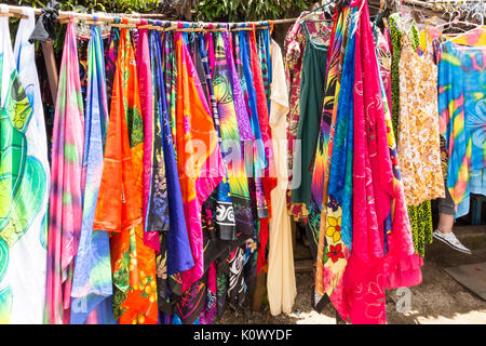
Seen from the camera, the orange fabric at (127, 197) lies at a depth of 160 cm.
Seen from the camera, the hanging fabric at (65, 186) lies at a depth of 153 cm.
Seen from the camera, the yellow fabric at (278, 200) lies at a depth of 209 cm.
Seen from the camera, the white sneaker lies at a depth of 212 cm.
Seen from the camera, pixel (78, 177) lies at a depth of 154 cm.
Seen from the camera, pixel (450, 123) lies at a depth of 203 cm.
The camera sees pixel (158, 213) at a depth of 161 cm.
